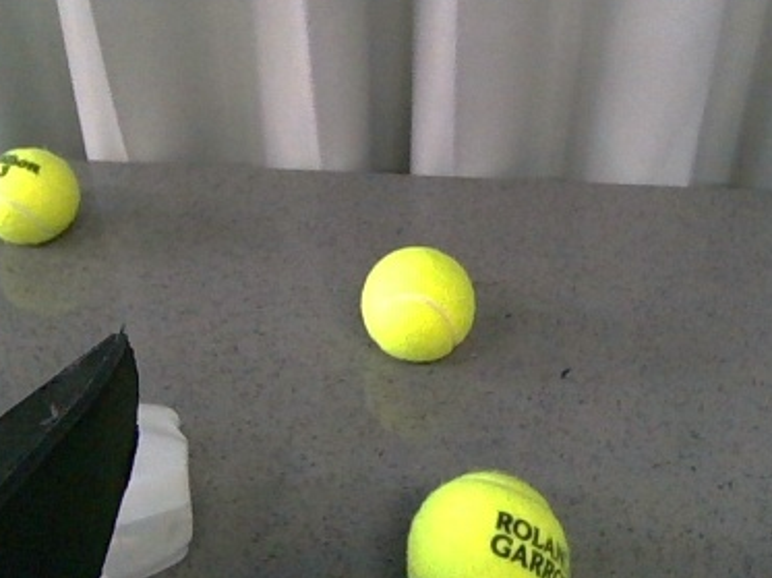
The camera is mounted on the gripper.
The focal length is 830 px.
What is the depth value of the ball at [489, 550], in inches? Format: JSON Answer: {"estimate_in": 12.4}
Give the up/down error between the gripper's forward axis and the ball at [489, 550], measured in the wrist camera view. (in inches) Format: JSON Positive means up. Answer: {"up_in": -8.3}
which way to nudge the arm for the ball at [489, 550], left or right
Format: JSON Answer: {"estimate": "right"}
